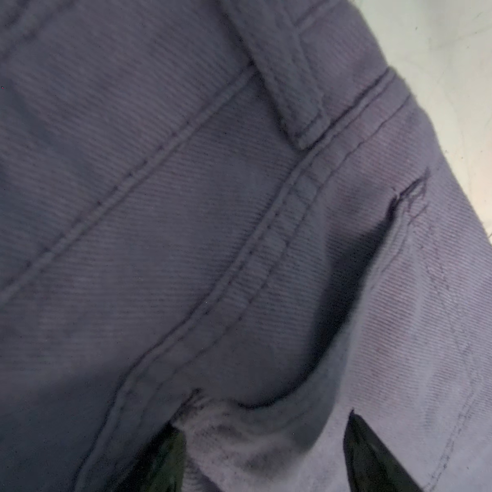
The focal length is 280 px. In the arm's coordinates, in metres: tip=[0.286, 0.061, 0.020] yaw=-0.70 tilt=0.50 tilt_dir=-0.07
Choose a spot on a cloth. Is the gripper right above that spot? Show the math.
Cloth: at (182, 234)
Where the gripper would land: (263, 404)
Offset right in the image ≈ -0.025 m
Offset up in the image ≈ 0.059 m
Image right, in the arm's axes = (cos(yaw), sin(yaw)) = (cos(-0.70), sin(-0.70)) = (0.765, -0.644)
Image up, in the arm's axes = (-sin(yaw), cos(yaw)) = (0.644, 0.765)
Move = offset right × image right + offset up × image up = -0.025 × (0.765, -0.644) + 0.059 × (0.644, 0.765) = (0.019, 0.061) m
Target = tip + move = (0.286, 0.061) + (0.019, 0.061) = (0.305, 0.122) m
Length of the move = √(0.019² + 0.061²) = 0.064 m
Lined up (within 0.02 m)? 0.064 ≥ 0.02, so no
